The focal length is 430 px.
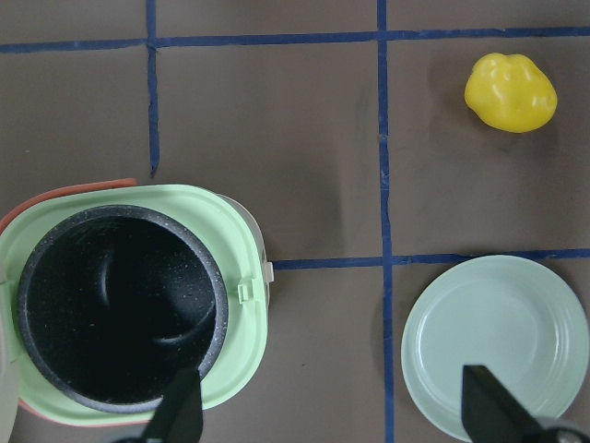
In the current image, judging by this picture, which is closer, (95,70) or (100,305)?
(100,305)

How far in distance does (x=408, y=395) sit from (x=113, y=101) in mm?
452

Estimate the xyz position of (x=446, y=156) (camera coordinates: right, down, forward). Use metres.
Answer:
(0.158, -0.067, 0.461)

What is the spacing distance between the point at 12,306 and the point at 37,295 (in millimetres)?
17

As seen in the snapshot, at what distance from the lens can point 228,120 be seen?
45.5 cm

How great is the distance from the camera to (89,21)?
17.65 inches

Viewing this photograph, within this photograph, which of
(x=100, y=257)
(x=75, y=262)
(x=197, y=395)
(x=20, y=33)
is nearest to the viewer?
(x=197, y=395)

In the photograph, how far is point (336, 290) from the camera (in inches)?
18.30

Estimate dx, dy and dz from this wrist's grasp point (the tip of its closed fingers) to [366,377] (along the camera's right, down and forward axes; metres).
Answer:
(0.062, 0.114, 0.310)

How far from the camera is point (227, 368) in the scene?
11.96 inches

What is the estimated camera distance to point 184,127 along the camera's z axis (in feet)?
1.491

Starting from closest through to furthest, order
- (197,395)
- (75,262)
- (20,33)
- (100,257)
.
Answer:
(197,395)
(75,262)
(100,257)
(20,33)

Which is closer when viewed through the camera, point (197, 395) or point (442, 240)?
point (197, 395)

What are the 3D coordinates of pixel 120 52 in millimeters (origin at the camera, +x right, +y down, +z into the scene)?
(-191, -176, 450)

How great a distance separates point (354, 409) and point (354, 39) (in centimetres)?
40.2

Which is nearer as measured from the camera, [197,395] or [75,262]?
[197,395]

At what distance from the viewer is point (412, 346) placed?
1.485 feet

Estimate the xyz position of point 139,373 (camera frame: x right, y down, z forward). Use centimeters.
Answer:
(-12.7, 12.2, 33.7)

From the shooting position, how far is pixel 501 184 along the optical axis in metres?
0.464

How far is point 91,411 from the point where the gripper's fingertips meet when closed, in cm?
22.7

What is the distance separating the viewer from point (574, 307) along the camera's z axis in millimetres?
452

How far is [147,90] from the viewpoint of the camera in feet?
1.484

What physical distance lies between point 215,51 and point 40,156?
218 mm

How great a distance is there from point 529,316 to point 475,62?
281 millimetres

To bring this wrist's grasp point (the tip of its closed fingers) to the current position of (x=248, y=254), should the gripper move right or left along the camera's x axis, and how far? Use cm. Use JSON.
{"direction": "left", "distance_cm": 4.8}

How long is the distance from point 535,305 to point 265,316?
32.3 centimetres

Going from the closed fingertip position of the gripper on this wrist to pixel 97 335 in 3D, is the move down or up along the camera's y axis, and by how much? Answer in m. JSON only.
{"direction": "down", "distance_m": 0.038}
